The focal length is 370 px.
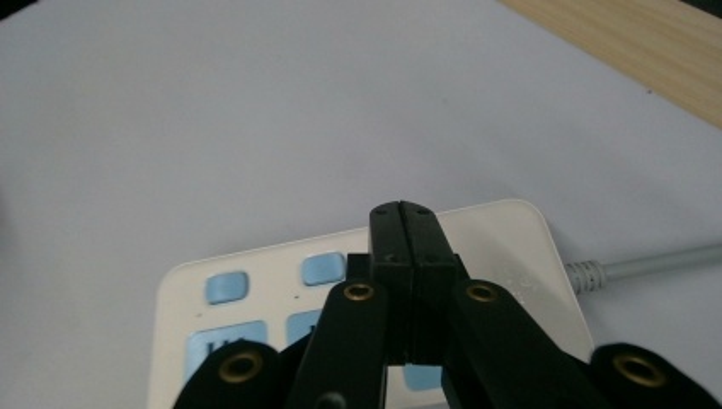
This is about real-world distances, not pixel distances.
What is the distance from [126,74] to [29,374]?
198 mm

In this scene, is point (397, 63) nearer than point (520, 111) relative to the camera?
No

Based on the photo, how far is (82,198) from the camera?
226mm

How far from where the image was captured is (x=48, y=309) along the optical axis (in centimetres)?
19.8

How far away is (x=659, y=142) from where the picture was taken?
18.1cm

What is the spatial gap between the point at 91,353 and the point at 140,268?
0.149ft

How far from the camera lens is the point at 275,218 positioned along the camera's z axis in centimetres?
19.8

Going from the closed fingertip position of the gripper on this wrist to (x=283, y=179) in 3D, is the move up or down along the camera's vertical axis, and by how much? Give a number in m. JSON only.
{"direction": "up", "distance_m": 0.020}

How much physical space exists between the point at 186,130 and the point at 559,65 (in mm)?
228

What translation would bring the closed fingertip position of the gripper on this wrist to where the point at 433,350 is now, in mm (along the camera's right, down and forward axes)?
(7, 24, -35)

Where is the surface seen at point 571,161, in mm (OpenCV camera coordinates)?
(106, -22, 185)

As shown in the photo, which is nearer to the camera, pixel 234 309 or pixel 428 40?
pixel 234 309

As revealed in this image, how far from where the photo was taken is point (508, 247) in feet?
0.472

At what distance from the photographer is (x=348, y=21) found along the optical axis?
0.828ft

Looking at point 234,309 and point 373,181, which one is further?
point 373,181

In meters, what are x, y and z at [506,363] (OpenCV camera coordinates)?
(0.021, 0.023, 0.054)

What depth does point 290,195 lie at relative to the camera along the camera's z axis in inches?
7.96

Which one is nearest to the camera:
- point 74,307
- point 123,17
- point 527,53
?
point 74,307

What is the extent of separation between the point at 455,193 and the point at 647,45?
0.160 metres

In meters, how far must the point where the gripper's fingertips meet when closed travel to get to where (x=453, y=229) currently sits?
0.048

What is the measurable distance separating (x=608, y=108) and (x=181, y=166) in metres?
0.243

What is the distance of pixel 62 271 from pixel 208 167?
0.098 meters

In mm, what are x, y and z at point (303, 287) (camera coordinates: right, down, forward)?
(-23, 33, 149)

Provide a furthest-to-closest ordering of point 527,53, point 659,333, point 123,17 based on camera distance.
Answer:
point 123,17, point 527,53, point 659,333

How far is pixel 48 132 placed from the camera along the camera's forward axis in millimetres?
256

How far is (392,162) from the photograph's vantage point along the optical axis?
200mm

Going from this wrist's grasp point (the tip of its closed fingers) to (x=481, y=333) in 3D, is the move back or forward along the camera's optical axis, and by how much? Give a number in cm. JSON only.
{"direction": "back", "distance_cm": 5.2}
